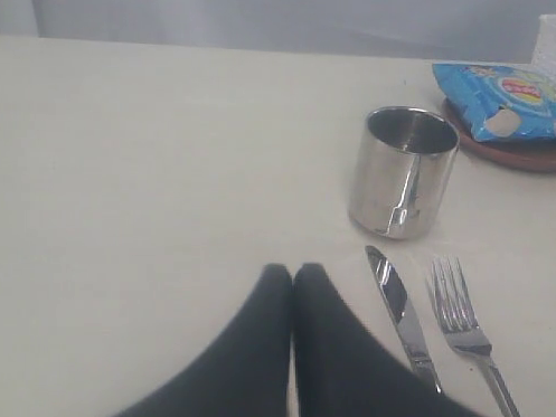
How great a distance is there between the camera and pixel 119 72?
1.973ft

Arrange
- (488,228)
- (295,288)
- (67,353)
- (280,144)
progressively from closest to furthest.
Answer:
(295,288)
(67,353)
(488,228)
(280,144)

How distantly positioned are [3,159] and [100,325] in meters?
0.20

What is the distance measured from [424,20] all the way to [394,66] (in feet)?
0.46

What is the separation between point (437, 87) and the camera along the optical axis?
0.64m

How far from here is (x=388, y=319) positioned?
1.152 feet

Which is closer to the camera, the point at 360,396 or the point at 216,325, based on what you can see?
the point at 360,396

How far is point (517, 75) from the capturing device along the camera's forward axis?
55.3 cm

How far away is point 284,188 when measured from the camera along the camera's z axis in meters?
0.45

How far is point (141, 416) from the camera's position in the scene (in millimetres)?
62

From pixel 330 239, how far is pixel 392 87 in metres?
0.29

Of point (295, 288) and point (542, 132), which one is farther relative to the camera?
point (542, 132)

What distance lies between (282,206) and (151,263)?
11.2 cm

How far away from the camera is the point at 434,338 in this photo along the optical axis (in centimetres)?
34.3

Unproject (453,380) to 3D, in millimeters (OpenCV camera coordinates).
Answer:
(100, 97, 320)

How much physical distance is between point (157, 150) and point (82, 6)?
371 millimetres

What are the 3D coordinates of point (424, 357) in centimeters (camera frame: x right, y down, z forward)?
(8.6, 8.7, 32.9)

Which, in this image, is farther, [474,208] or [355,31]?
[355,31]

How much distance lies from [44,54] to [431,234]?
0.47 m

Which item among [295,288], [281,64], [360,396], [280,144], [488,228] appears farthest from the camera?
[281,64]

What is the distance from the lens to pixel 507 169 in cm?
50.6

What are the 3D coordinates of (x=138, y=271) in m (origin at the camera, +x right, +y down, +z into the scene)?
(-0.092, 0.041, 0.373)

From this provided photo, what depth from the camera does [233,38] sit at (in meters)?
0.78
